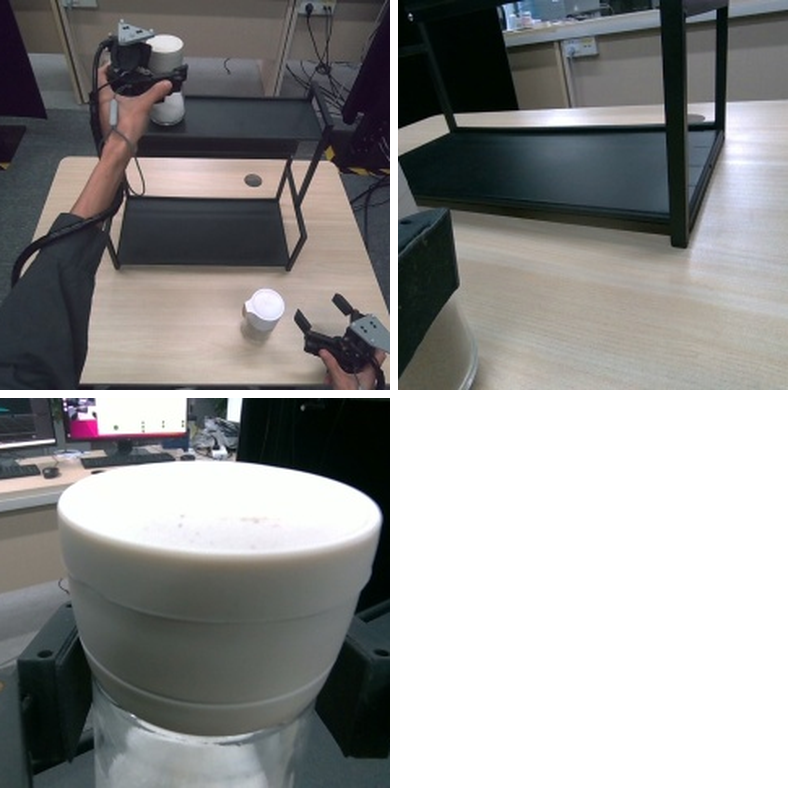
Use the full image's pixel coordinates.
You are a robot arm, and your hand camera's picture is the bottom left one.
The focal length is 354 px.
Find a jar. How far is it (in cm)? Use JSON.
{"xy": [218, 600], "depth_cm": 5.0}
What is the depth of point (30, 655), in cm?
7.4
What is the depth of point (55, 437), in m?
1.824
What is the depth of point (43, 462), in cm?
177.1
